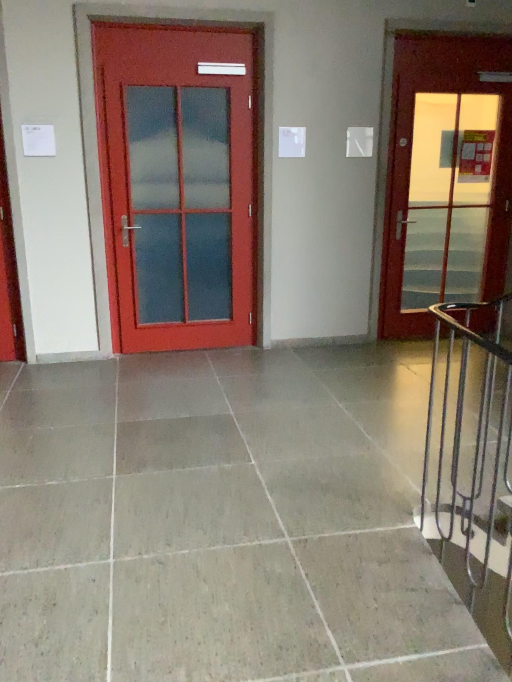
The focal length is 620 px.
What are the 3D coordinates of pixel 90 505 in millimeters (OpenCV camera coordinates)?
(-725, 721, 2722)

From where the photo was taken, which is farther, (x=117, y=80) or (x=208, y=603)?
(x=117, y=80)

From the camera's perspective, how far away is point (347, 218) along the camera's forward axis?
16.3 ft

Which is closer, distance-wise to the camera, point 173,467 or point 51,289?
point 173,467

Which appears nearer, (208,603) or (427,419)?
(208,603)

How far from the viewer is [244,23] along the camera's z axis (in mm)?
4459

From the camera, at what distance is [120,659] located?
1.88 metres

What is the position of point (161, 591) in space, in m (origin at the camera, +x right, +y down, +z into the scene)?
(-0.33, 0.88, 2.17)

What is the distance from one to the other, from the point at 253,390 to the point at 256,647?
2.29m

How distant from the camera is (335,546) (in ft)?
8.02

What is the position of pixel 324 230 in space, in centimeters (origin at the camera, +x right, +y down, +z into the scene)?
(54, -88, 494)

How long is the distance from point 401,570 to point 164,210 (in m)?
3.27

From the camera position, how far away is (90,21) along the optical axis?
14.0 ft

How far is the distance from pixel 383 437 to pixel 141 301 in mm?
2290

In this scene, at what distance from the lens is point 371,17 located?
464 centimetres

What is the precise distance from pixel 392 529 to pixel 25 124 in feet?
11.8

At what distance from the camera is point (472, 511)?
2471mm

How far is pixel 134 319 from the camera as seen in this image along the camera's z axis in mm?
4850

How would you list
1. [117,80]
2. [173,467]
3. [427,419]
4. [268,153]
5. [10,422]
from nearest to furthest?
[427,419] < [173,467] < [10,422] < [117,80] < [268,153]

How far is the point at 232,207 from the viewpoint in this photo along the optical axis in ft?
15.7

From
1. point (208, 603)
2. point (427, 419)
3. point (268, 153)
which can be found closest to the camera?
point (208, 603)

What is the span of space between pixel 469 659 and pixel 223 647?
29.5 inches

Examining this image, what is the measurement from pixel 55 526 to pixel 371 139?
12.0ft
